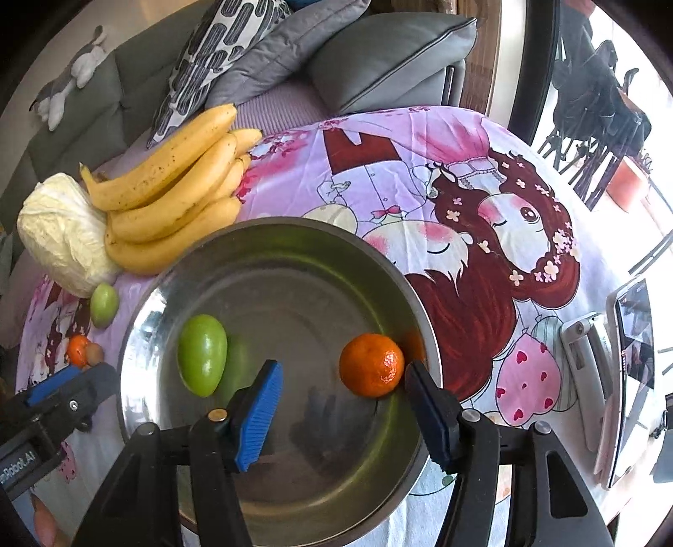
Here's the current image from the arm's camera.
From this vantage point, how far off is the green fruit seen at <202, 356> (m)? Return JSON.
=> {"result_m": 0.147}
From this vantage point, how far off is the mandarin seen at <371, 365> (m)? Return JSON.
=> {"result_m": 0.133}
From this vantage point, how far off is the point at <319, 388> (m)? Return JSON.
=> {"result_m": 0.161}
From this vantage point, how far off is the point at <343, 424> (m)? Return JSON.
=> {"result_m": 0.149}
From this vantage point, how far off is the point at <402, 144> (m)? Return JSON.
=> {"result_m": 0.266}
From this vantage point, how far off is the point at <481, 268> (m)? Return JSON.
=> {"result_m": 0.178}
